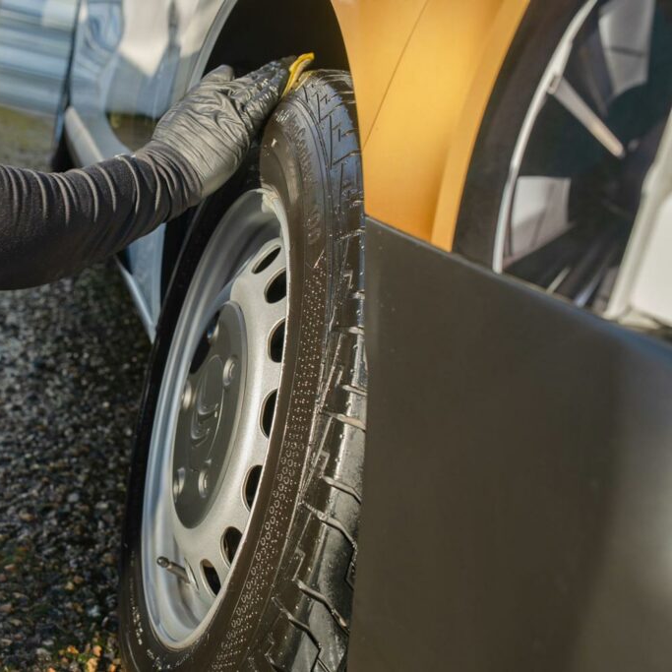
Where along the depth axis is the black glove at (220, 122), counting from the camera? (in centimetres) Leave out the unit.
143.6
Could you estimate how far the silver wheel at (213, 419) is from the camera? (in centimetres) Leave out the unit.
147.8
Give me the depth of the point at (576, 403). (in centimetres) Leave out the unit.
102.3
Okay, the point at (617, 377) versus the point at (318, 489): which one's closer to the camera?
point at (617, 377)
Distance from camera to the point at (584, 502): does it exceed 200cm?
No
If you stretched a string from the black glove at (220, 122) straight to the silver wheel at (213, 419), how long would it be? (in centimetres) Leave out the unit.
29.3
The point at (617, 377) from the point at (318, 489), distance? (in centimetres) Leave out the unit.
28.9
